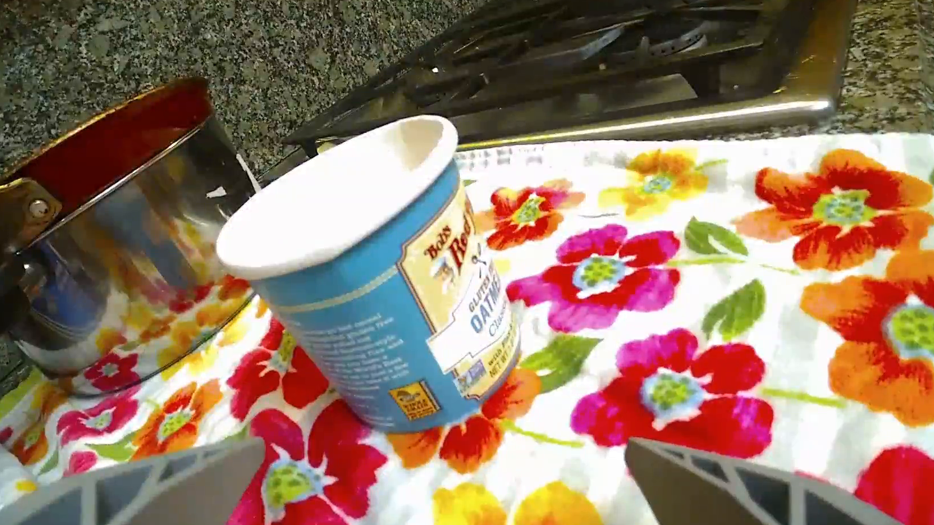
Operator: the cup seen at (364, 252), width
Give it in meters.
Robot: 0.069 meters
